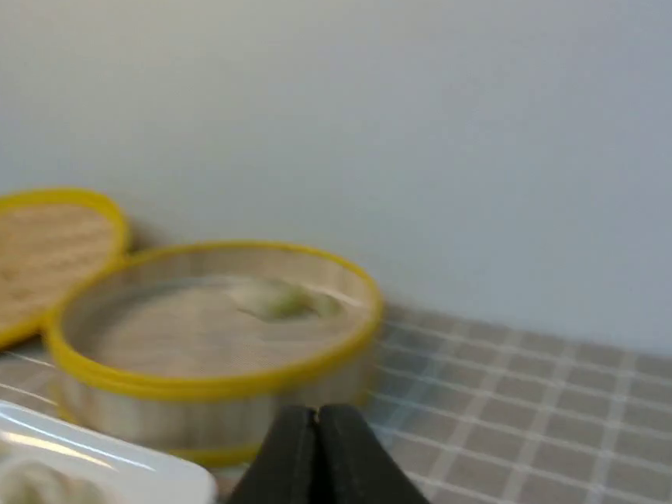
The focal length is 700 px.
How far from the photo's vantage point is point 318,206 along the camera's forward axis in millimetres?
578

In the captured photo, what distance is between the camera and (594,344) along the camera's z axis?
513 millimetres

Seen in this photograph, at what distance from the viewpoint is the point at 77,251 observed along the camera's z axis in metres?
0.573

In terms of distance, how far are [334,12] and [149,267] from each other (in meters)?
0.230

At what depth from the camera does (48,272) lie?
0.539m

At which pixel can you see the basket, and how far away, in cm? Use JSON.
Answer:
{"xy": [210, 386], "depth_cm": 36.1}

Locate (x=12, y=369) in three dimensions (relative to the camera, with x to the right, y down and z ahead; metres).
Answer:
(-0.213, 0.077, 0.451)

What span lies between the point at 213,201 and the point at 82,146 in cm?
14.3

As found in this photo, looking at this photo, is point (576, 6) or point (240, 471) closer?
point (240, 471)

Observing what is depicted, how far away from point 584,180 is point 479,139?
0.250ft

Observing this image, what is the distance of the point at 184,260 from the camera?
53.1 centimetres

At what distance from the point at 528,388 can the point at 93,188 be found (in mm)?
434

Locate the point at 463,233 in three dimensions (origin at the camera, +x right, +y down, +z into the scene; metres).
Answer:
(0.096, -0.014, 0.540)

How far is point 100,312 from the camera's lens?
469 mm

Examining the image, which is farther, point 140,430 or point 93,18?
point 93,18

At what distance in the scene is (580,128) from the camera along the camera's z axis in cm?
48.3

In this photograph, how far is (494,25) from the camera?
481 millimetres

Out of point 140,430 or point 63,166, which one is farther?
point 63,166
